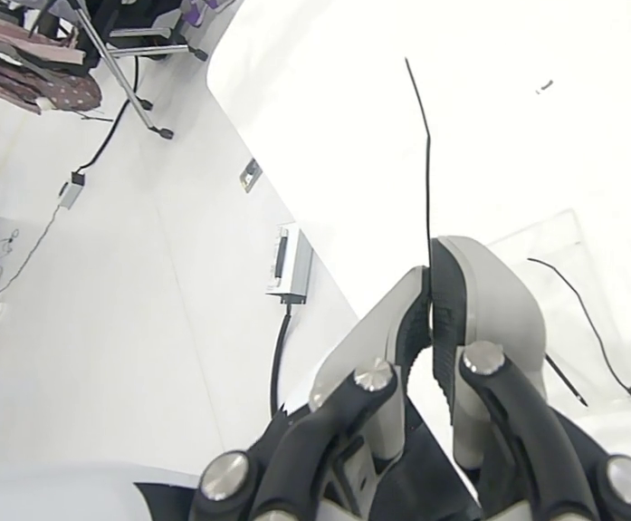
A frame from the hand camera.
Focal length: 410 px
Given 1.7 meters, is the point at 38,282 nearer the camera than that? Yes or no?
no

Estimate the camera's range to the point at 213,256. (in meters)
1.92 meters

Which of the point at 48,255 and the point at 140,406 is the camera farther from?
the point at 48,255

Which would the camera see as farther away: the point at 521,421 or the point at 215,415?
the point at 215,415

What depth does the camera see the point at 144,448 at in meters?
1.95 meters

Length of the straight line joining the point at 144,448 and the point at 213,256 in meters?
0.84 meters

